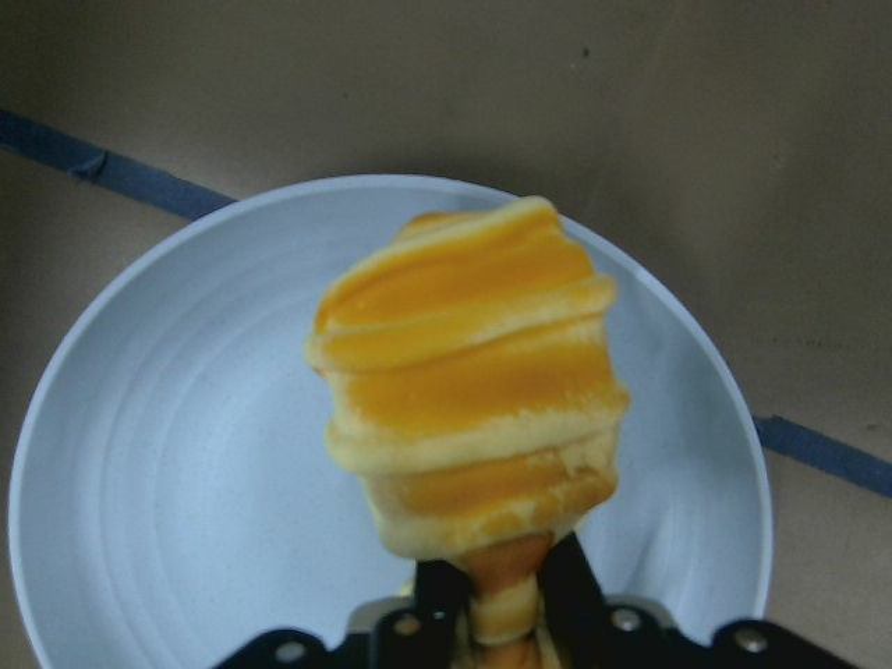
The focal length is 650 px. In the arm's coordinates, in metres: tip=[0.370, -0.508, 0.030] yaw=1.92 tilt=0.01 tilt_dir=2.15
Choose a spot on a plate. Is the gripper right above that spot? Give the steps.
Plate: pixel (187, 521)
Spot straight below the gripper: (497, 569)
Error right in the image: about -0.089 m
Error up in the image: about 0.002 m
Image right, in the arm's axes = (cos(yaw), sin(yaw)) = (cos(1.92), sin(1.92)) = (-0.342, 0.940)
Image up, in the arm's axes = (-sin(yaw), cos(yaw)) = (-0.940, -0.342)
Move = error right * image right + error up * image up = -0.089 * (-0.342, 0.940) + 0.002 * (-0.940, -0.342) = (0.029, -0.084) m
Goal = tip + move = (0.370, -0.508) + (0.029, -0.084) = (0.399, -0.592) m
Length of the move = sqrt(0.029^2 + (-0.084)^2) = 0.089 m
Lined up (within 0.02 m)? 0.089 >= 0.02, so no
